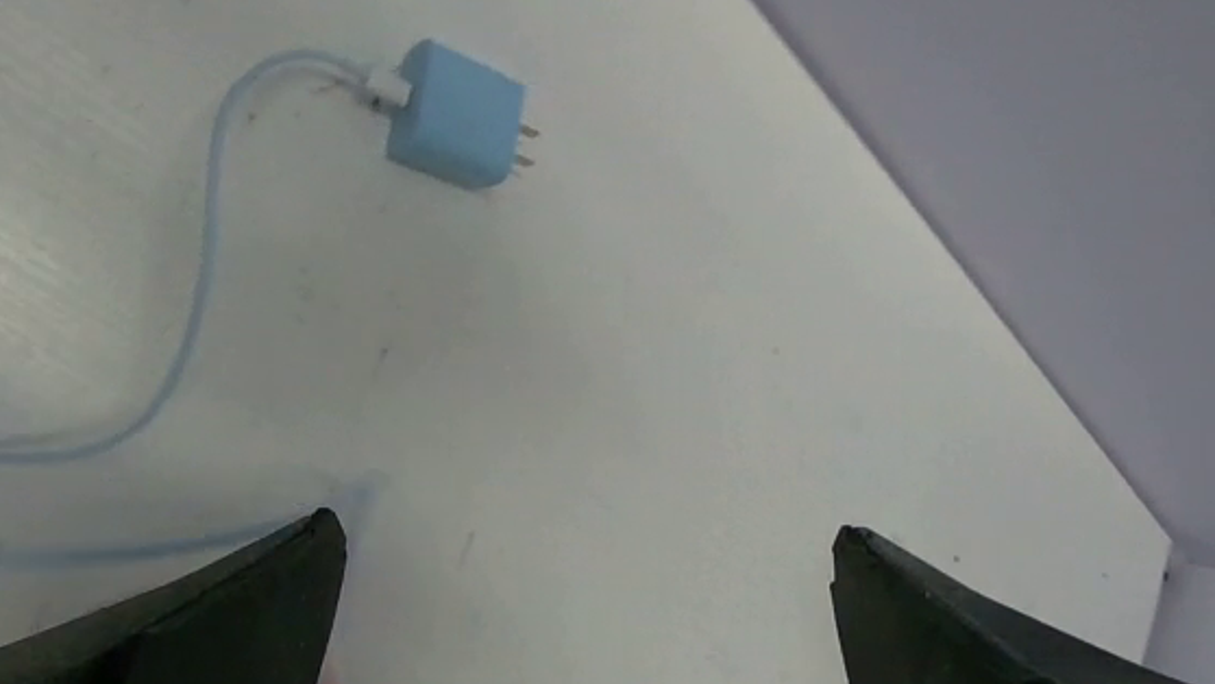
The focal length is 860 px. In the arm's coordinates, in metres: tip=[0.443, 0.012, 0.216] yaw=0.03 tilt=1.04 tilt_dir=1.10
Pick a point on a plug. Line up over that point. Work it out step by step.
Plug: at (456, 133)
Going straight down, the gripper lands at: (252, 473)
Gap right in the picture ≈ 0.064 m
Gap up in the picture ≈ 0.127 m
Picture right, in the arm's axes = (cos(yaw), sin(yaw)) = (cos(0.03), sin(0.03)) = (1.000, 0.030)
Picture up, in the arm's axes = (-sin(yaw), cos(yaw)) = (-0.030, 1.000)
Move = gap right · picture right + gap up · picture up = 0.064 · (1.000, 0.030) + 0.127 · (-0.030, 1.000) = (0.060, 0.129) m
Goal = tip + move = (0.443, 0.012) + (0.060, 0.129) = (0.503, 0.141) m
Distance to move = √(0.060² + 0.129²) = 0.142 m
Lined up before moving (within 0.02 m)? 0.142 ≥ 0.02, so no
